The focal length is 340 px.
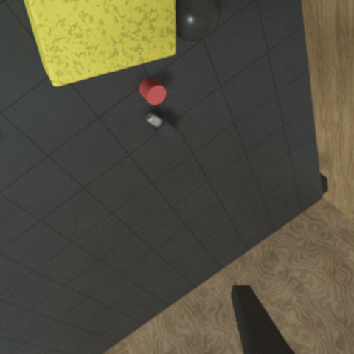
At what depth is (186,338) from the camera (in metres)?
0.59

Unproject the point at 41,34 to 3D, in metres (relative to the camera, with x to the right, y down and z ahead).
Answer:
(-0.081, -0.086, 0.194)

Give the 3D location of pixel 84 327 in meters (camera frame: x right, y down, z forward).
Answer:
(-0.145, 0.235, 0.511)

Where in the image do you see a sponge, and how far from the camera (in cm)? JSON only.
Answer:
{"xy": [100, 35], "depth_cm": 21.2}

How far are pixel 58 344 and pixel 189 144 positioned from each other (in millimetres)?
382

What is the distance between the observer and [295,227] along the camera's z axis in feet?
2.06

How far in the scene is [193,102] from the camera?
1.104 ft

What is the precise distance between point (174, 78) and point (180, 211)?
0.19 m

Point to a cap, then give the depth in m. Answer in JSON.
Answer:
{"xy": [152, 91], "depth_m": 0.284}

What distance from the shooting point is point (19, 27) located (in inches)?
8.65

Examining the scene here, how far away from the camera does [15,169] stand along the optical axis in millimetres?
285

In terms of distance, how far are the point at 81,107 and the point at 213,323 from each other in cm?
46.2

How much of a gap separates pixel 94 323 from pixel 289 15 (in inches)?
19.25

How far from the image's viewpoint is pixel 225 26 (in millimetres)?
300

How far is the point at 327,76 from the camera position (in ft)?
5.73

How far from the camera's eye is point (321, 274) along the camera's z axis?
0.57m
